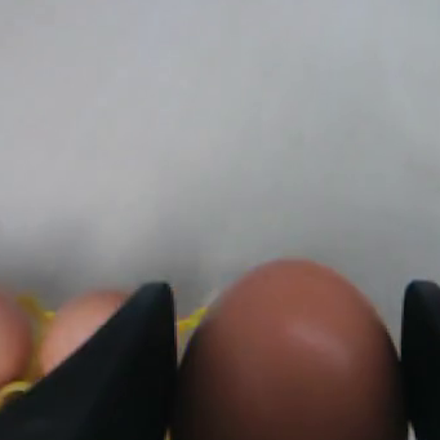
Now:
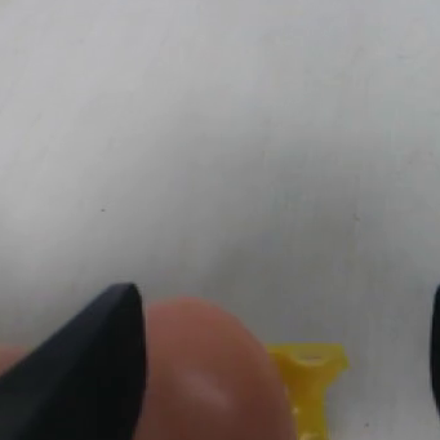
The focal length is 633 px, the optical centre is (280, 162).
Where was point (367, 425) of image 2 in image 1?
hidden
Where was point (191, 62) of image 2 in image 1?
[234, 138]
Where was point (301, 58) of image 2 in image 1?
[312, 141]
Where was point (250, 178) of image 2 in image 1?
[270, 221]
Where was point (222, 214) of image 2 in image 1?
[249, 244]
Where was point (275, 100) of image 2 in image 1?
[291, 169]
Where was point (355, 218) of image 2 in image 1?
[340, 255]
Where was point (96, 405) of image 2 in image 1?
on the gripper
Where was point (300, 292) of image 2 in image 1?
hidden
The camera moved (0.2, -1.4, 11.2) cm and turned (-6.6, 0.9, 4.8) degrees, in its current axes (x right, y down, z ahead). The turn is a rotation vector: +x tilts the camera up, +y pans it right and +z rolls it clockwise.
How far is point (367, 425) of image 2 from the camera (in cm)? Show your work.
Same point in image 1: hidden, so can't triangulate
Depth ≈ 19.7 cm
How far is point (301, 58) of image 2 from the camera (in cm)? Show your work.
Same point in image 1: (312, 141)
Lens distortion: small
Without the rotation = (312, 141) rotated by (6.6, -0.9, -4.8) degrees = (297, 65)
Disparity in y = 65 - 58 = 7 px, too small to triangulate
Depth ≈ 29.8 cm
